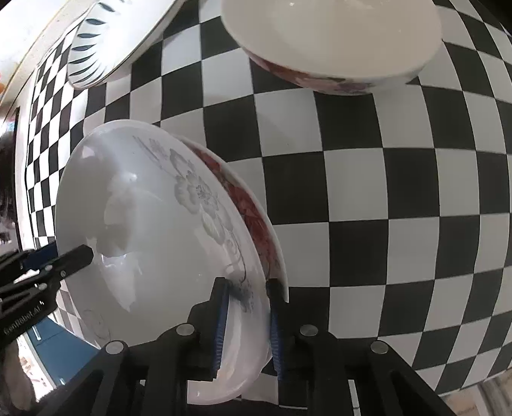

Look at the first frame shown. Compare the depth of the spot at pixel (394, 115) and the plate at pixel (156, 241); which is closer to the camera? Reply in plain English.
The spot at pixel (394, 115) is closer.
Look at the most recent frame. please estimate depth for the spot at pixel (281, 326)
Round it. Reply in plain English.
Close to 7 cm.
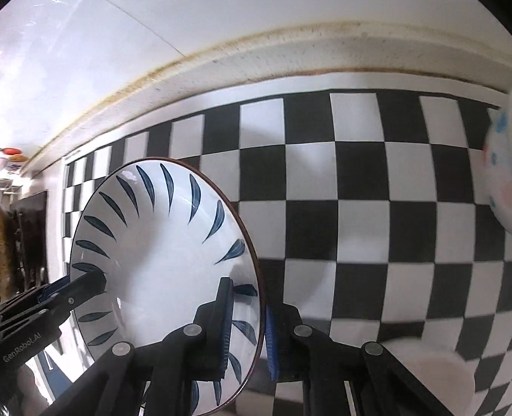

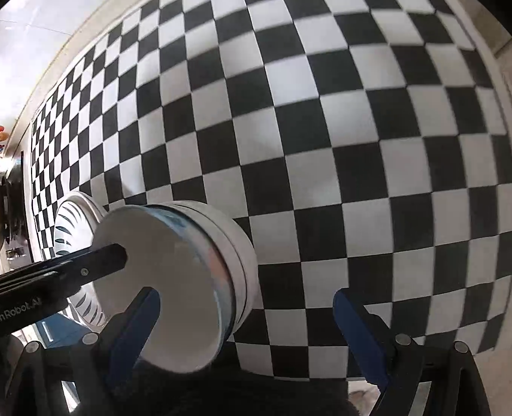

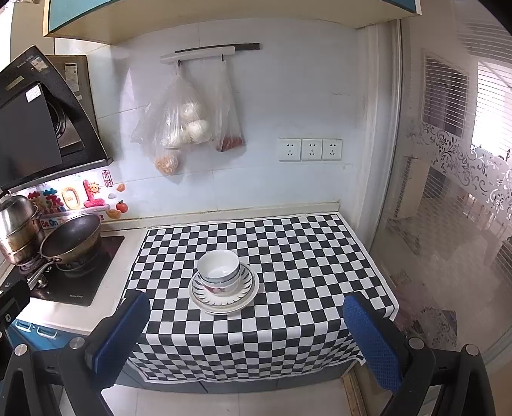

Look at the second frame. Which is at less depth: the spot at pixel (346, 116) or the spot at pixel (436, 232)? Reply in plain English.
The spot at pixel (436, 232) sits closer.
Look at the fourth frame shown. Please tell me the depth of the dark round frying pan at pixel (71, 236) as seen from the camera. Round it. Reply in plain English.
84 cm from the camera.
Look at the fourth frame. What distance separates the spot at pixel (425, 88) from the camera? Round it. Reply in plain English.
Its depth is about 54 cm.
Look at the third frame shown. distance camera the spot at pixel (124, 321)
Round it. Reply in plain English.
Looks like 8 cm.
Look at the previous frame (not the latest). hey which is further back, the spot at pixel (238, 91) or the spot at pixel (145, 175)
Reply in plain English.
The spot at pixel (145, 175), I'd say.
